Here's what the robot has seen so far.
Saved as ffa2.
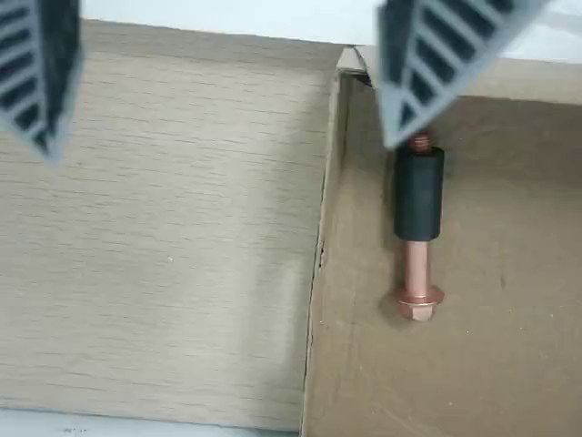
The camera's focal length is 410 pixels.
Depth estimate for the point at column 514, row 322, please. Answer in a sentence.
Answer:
The distance between the lens and the point at column 514, row 322 is 25.5 centimeters.
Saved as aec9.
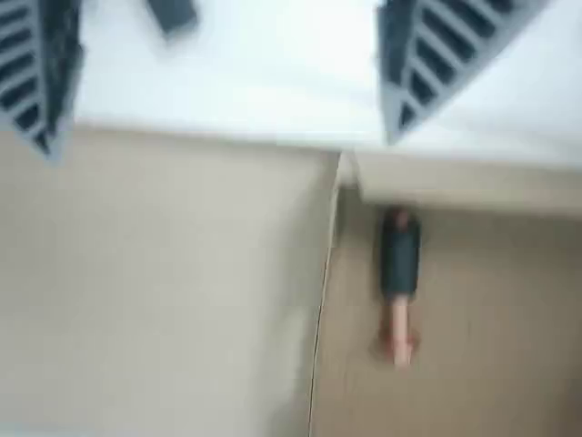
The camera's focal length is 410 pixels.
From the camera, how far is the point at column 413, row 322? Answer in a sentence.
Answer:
The distance from the camera to the point at column 413, row 322 comes out to 31.7 centimeters.
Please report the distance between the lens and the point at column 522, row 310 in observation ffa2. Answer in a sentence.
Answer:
The point at column 522, row 310 in observation ffa2 lies at roughly 25.5 centimeters from the camera.
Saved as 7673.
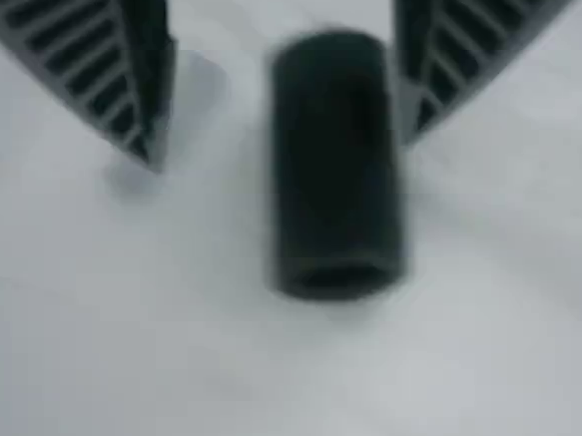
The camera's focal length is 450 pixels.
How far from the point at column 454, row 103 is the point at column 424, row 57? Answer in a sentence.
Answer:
The distance from the point at column 424, row 57 to the point at column 454, row 103 is 1.3 centimeters.
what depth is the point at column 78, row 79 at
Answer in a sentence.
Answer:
In this image, the depth of the point at column 78, row 79 is roughly 8.8 centimeters.
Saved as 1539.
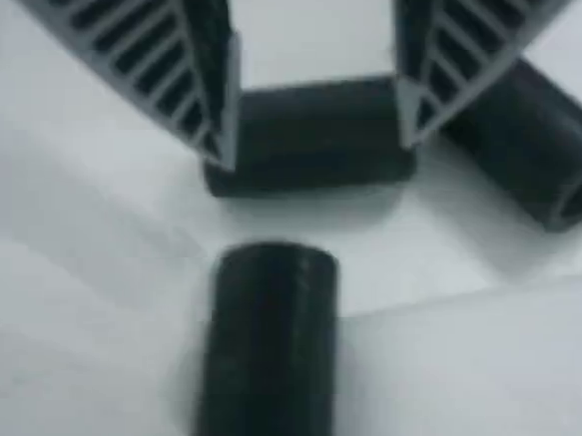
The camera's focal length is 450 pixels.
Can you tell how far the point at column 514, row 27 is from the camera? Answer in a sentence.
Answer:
The camera sees the point at column 514, row 27 at a depth of 6.6 centimeters.
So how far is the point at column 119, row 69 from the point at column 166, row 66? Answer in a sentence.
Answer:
distance from the point at column 119, row 69 to the point at column 166, row 66 is roughly 0.8 centimeters
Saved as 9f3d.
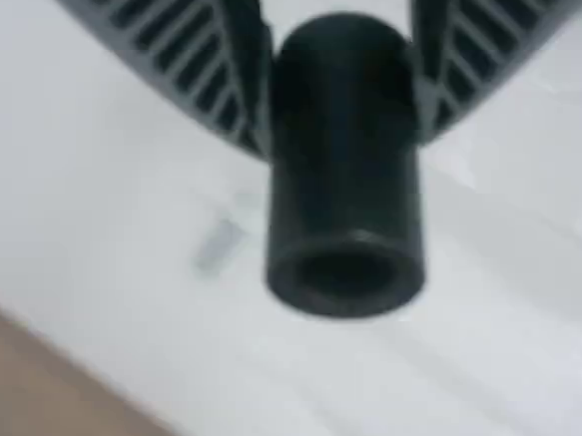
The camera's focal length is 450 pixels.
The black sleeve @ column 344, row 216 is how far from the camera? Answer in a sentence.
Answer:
The distance from the camera to the black sleeve @ column 344, row 216 comes out to 9.1 centimeters.
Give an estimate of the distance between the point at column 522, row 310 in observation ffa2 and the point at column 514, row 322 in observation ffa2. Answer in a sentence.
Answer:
The 3D distance between the point at column 522, row 310 in observation ffa2 and the point at column 514, row 322 in observation ffa2 comes to 0.9 centimeters.
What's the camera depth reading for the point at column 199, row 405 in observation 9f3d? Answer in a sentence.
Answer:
Judging by eye, the point at column 199, row 405 in observation 9f3d is 26.2 centimeters from the camera.
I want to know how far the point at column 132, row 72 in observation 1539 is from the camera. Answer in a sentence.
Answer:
The camera is separated from the point at column 132, row 72 in observation 1539 by 7.1 centimeters.
